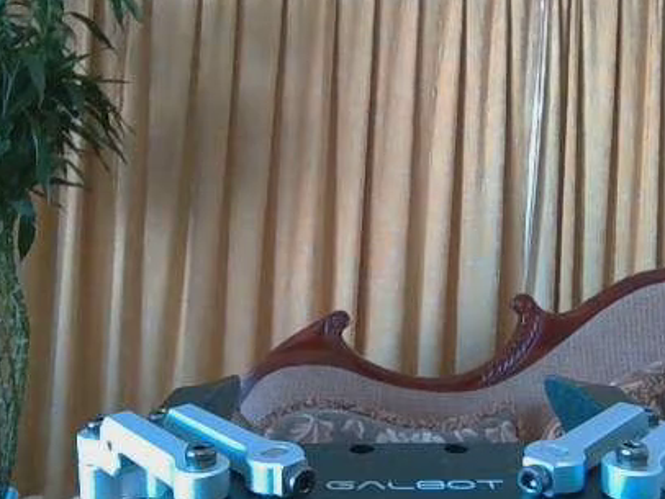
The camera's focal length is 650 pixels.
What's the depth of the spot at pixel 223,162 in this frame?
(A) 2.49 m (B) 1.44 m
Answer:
(A)
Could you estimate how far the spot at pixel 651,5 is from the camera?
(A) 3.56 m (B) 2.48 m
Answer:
(B)
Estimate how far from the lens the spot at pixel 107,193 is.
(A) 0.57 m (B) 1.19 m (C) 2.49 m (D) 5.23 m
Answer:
(C)
